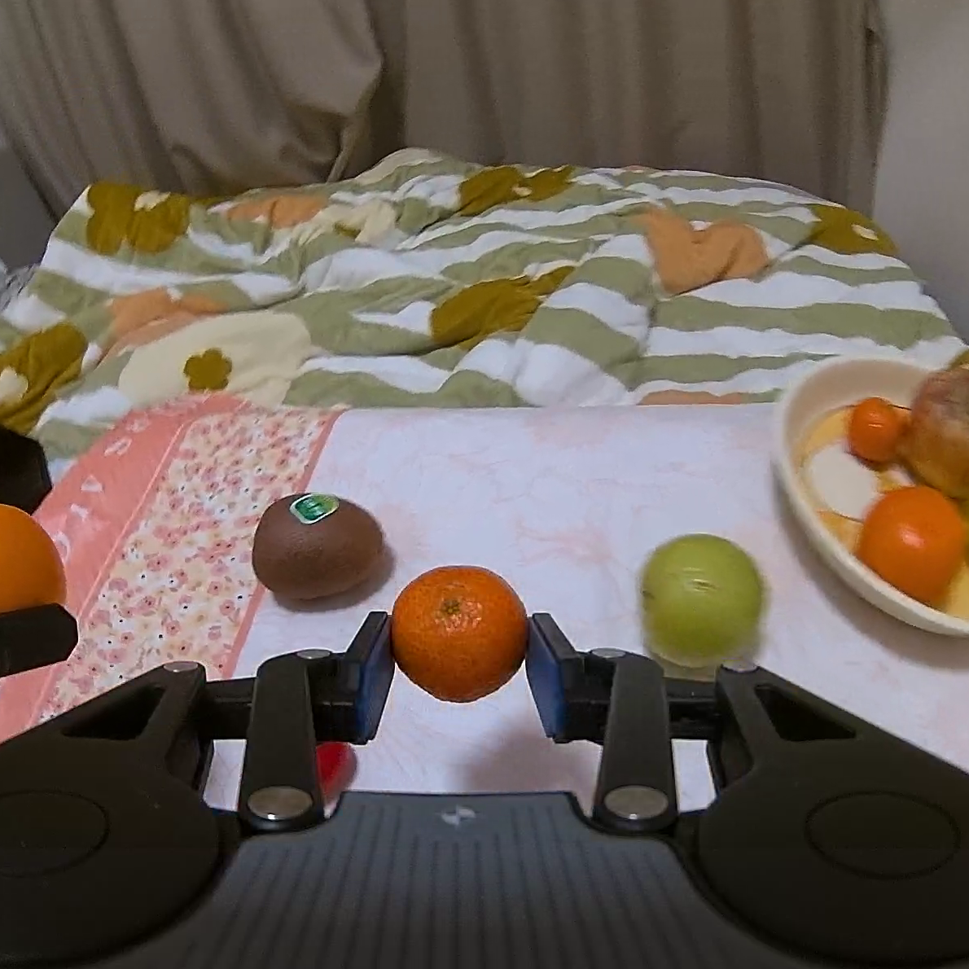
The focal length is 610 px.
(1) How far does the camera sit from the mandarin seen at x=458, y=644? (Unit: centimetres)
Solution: Somewhere near 12.1 centimetres.
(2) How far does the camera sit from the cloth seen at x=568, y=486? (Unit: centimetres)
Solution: Somewhere near 31.6 centimetres.
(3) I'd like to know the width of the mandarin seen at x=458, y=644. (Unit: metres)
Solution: Close to 0.029 metres.
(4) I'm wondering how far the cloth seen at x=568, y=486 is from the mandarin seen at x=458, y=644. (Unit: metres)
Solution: My estimate is 0.206 metres.
